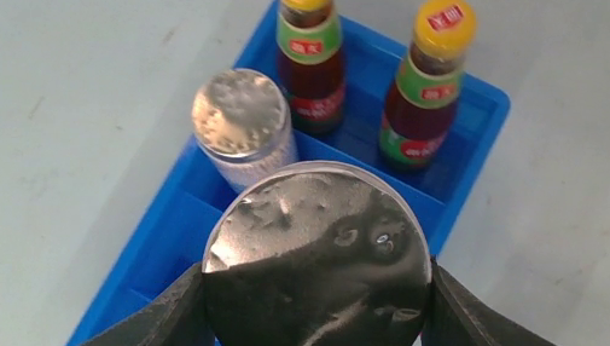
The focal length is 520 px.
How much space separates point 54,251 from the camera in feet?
1.508

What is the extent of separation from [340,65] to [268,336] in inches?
10.58

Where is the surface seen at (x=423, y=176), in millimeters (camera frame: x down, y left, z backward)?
(3, -103, -449)

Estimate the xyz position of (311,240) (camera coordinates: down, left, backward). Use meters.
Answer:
(0.016, -0.002, -0.125)

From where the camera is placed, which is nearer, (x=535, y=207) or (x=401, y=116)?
(x=401, y=116)

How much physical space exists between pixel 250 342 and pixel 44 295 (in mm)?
392

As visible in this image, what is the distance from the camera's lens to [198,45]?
507 mm

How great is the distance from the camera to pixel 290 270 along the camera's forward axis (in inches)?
4.92

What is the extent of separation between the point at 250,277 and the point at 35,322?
0.397 meters

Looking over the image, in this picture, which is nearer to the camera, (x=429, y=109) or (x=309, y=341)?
(x=309, y=341)

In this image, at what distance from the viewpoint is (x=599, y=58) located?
476mm

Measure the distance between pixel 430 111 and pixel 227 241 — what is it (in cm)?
23.8

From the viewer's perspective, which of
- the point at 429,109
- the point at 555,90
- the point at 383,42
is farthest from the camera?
the point at 555,90

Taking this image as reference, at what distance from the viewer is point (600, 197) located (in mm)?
440

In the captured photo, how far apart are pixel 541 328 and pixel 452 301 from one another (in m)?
0.362

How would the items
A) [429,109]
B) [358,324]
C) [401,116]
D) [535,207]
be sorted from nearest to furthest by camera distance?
[358,324] → [429,109] → [401,116] → [535,207]

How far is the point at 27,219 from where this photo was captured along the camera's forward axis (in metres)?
0.469

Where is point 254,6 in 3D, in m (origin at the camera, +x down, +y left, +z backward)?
(-0.158, 0.048, -0.515)

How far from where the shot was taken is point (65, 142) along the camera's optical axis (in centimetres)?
48.8

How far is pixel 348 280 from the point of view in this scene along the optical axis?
123 millimetres

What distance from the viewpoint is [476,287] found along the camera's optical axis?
42.6 cm

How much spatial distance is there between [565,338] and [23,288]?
1.515ft
